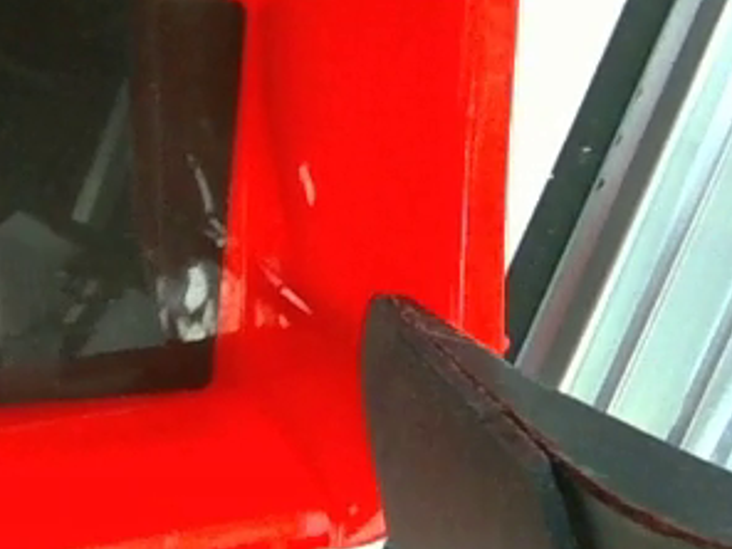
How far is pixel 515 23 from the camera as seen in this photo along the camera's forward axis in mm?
168

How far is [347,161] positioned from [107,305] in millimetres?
59

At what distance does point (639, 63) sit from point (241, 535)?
0.530ft

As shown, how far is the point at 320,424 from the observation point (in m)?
0.22

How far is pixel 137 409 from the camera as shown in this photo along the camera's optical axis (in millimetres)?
225

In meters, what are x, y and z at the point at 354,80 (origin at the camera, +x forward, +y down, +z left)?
(0.193, -0.035, 0.002)

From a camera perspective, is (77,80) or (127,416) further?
(127,416)

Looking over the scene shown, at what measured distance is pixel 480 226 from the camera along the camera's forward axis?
0.18 metres

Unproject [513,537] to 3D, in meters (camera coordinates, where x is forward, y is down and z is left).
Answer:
(0.095, 0.022, -0.011)

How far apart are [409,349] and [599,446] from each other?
0.04 m

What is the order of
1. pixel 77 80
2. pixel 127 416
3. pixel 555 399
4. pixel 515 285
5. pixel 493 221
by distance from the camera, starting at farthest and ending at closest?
1. pixel 515 285
2. pixel 127 416
3. pixel 77 80
4. pixel 493 221
5. pixel 555 399

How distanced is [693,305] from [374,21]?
15.5 cm

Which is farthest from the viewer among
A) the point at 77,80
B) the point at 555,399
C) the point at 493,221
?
the point at 77,80

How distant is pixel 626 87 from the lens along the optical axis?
28.7 cm

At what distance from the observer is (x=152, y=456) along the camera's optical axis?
0.701ft

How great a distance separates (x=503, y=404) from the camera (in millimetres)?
105

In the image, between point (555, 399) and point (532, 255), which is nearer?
point (555, 399)

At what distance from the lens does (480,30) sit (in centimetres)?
16.5

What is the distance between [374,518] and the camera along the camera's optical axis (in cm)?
20.6

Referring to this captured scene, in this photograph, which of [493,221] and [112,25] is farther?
[112,25]

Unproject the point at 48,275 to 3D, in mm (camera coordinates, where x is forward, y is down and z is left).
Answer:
(210, 1, 64)

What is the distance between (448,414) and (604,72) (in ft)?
0.61

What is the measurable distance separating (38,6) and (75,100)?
2.0 cm
